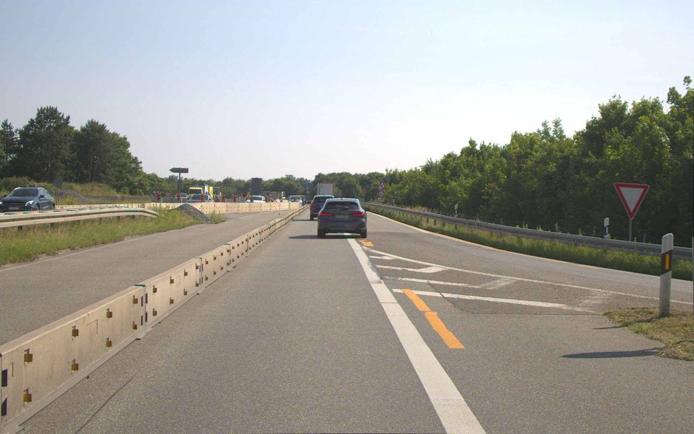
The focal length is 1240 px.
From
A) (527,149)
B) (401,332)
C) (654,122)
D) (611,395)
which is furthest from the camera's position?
(527,149)

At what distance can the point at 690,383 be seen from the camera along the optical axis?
9.99 metres

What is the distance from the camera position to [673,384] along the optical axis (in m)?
10.0

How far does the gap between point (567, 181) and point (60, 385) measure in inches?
1863

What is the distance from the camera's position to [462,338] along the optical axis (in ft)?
42.9

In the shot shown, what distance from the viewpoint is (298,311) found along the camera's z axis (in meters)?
15.8

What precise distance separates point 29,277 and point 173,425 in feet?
47.1

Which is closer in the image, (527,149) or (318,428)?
(318,428)

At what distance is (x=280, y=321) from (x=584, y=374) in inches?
198

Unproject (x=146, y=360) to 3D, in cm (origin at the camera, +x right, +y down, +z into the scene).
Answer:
(-180, 133, 1124)

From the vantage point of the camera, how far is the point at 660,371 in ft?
35.4

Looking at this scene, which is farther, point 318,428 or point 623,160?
point 623,160

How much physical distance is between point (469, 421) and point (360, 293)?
1074 centimetres

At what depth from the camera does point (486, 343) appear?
12.7m

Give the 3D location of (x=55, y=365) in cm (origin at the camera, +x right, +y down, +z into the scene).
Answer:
(-204, 107, 874)

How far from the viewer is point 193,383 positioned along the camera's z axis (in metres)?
9.82

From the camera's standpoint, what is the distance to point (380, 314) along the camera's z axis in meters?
15.6

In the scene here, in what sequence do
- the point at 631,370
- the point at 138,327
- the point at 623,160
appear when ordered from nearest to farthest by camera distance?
the point at 631,370
the point at 138,327
the point at 623,160

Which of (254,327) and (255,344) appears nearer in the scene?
(255,344)

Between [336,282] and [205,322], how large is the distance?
6879 millimetres

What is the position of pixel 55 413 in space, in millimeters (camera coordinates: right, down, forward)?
(-1975, 1367, 8463)

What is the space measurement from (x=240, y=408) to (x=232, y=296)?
30.5 feet

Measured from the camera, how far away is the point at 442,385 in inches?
388
